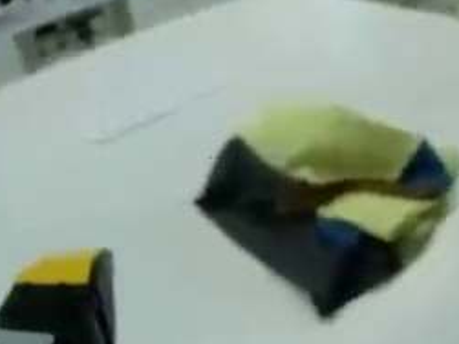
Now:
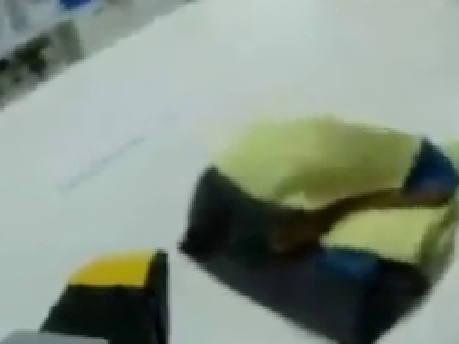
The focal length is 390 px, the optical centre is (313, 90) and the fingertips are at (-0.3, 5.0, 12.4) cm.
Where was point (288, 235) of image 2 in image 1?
[290, 202]
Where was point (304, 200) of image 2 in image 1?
[310, 174]
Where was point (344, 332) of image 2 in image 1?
[321, 292]
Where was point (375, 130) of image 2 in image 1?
[382, 126]
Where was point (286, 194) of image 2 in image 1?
[296, 167]
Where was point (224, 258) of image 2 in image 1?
[232, 214]
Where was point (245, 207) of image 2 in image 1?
[260, 173]
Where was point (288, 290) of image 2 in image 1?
[281, 248]
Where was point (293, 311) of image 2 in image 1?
[282, 268]
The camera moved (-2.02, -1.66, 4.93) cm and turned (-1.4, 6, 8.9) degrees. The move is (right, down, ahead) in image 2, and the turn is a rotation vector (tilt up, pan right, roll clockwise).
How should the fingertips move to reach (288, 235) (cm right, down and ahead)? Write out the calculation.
Same point in image 1: (290, 202)
Lens distortion: too large to triangulate
Depth: about 29.0 cm
Right of the camera: about -2.0 cm
Down from the camera: about 11.3 cm
Offset = (right, down, depth) - fingertips = (-2.0, 11.3, 29.0) - (-0.3, 5.0, 12.4) = (-1.7, 6.3, 16.6) cm
Between the fingers? no
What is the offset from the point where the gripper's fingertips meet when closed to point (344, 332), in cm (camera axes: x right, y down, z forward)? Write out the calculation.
Same point in image 1: (321, 292)
Lens distortion: too large to triangulate
Depth: about 21.6 cm
Right of the camera: about 2.0 cm
Down from the camera: about 15.6 cm
Offset = (right, down, depth) - fingertips = (2.0, 15.6, 21.6) - (-0.3, 5.0, 12.4) = (2.3, 10.6, 9.2) cm
Between the fingers? no
